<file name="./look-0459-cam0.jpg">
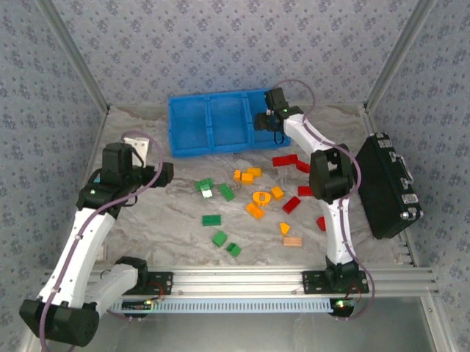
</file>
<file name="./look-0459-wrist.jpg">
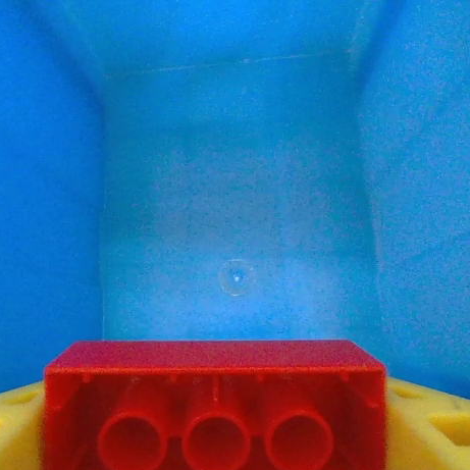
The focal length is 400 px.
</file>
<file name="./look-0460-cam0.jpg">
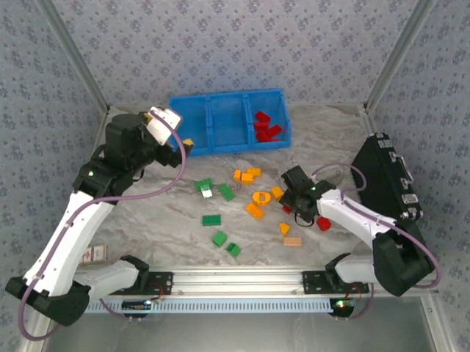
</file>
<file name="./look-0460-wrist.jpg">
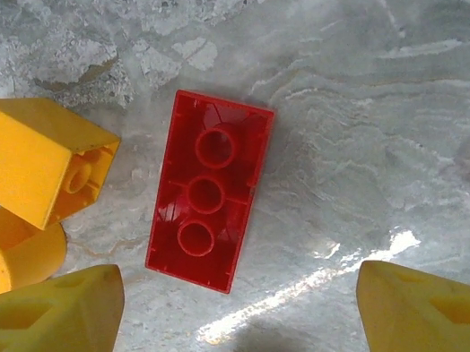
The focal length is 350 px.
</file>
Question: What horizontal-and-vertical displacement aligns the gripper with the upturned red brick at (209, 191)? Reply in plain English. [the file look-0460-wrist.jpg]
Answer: In the plane normal to the approach direction, the tool must move to align with the upturned red brick at (209, 191) by 0.011 m to the left and 0.006 m up.

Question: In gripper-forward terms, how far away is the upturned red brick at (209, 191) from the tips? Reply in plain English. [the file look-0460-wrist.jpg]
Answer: The gripper's remaining advance to be level with the upturned red brick at (209, 191) is 0.035 m.

